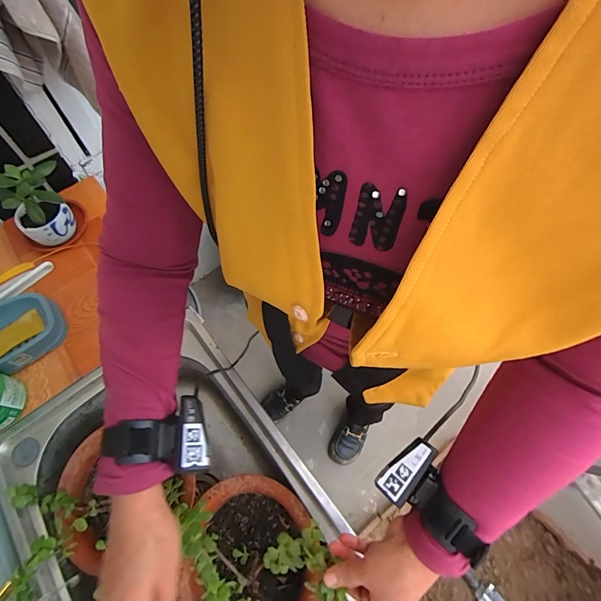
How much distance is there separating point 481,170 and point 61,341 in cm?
68.5

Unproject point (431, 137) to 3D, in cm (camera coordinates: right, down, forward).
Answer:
(5.8, -7.4, 15.9)

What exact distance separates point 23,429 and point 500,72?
73.5 centimetres

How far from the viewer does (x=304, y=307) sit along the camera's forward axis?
241mm

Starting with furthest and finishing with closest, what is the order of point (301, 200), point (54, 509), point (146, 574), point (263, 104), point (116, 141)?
point (54, 509) → point (146, 574) → point (116, 141) → point (301, 200) → point (263, 104)

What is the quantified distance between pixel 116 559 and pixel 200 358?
0.33 metres

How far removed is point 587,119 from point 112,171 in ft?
1.03

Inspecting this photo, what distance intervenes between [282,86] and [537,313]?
182 mm

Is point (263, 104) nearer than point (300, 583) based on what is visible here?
Yes

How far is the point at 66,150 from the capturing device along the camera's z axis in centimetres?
68.3

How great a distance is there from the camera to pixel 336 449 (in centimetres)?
119.0

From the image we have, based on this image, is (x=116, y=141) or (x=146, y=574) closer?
(x=116, y=141)

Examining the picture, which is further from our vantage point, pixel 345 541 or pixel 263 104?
pixel 345 541

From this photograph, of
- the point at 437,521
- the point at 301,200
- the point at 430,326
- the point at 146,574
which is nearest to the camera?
the point at 301,200

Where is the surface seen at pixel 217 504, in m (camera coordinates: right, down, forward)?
(-0.135, 0.317, 0.565)

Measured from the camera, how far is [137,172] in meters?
0.30

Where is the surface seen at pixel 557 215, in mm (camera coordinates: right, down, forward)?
(112, -39, 163)

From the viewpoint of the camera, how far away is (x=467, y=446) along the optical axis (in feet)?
1.20

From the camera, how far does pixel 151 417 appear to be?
332 millimetres

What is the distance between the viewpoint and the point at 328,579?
0.40 m

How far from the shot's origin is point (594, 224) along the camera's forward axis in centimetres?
16.1

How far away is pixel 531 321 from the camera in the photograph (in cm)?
21.3

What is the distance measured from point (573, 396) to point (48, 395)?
0.69 meters
